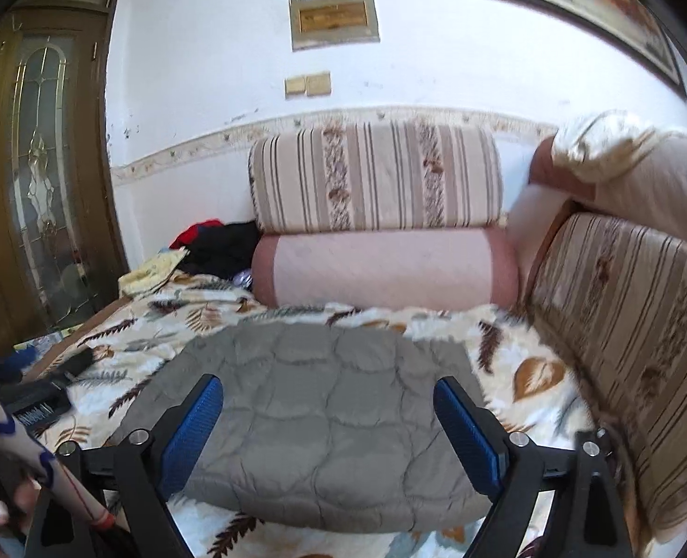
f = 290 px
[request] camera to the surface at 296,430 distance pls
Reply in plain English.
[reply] The surface at 296,430 has a depth from the camera of 29.8 cm.
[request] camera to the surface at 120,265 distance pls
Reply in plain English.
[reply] The surface at 120,265 has a depth from the camera of 115.8 cm.
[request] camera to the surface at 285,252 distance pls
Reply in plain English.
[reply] The surface at 285,252 has a depth from the camera of 84.1 cm.
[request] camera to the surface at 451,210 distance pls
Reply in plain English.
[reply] The surface at 451,210 has a depth from the camera of 79.1 cm.
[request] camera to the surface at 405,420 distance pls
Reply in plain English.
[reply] The surface at 405,420 has a depth from the camera of 32.0 cm.
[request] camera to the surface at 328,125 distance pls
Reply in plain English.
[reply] The surface at 328,125 has a depth from the camera of 88.2 cm.
